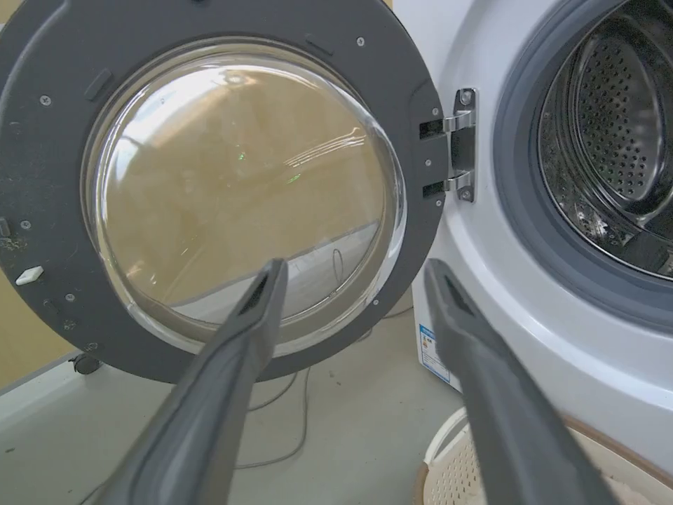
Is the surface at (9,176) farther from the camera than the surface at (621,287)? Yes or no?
No
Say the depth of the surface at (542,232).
39.5 cm
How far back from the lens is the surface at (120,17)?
25.7 cm
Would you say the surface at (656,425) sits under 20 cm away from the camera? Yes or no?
No
